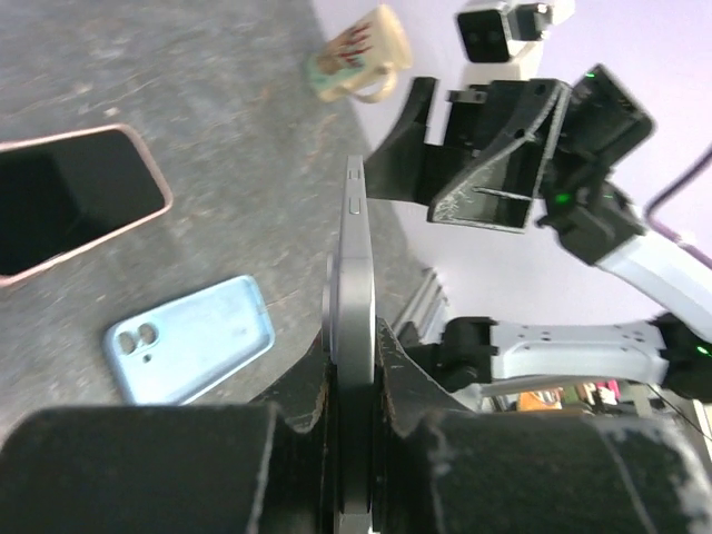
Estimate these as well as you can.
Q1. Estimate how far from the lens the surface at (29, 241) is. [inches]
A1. 10.3

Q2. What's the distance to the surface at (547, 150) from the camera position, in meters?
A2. 0.284

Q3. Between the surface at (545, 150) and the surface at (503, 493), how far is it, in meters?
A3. 0.291

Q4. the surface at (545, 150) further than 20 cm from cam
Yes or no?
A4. Yes

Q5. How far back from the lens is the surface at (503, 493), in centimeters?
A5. 3.1

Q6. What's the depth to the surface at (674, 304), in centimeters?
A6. 44.3

